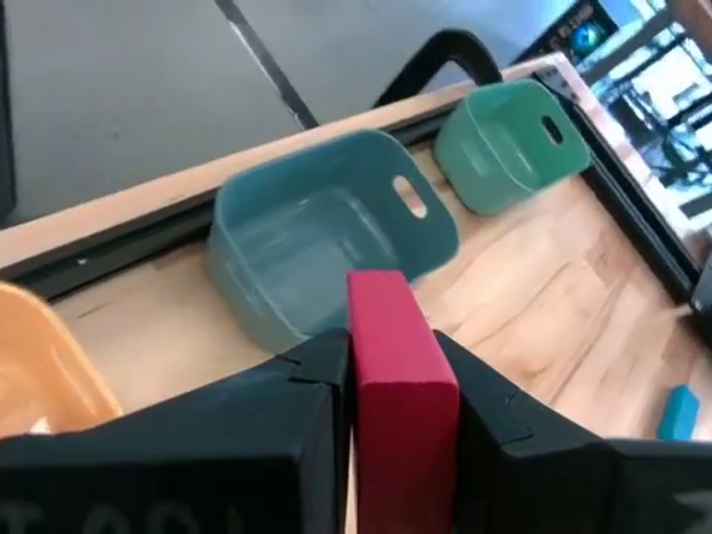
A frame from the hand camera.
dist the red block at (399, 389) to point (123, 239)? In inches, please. 8.8 in.
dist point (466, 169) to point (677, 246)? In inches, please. 14.2 in.
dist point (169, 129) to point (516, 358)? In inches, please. 47.3 in.
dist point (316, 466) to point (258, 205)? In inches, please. 10.3 in.
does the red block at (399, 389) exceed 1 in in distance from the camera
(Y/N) Y.
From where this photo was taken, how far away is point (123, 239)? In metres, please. 0.249 m.
